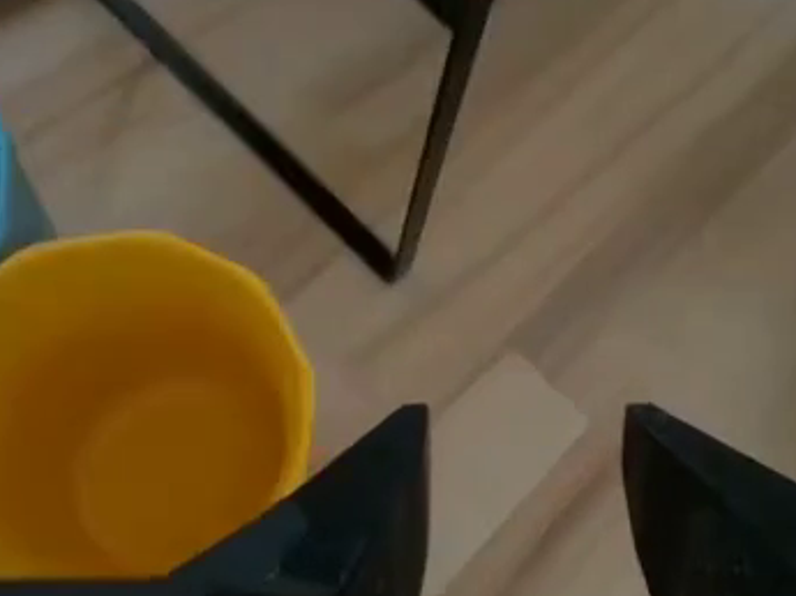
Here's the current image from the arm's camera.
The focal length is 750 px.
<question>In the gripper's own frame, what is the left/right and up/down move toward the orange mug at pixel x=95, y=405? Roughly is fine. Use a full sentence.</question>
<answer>Aligning the claw with the orange mug at pixel x=95, y=405 in the gripper's own frame takes 13 cm to the left and 5 cm down.</answer>
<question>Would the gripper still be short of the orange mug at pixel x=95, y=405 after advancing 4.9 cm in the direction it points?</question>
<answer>yes</answer>
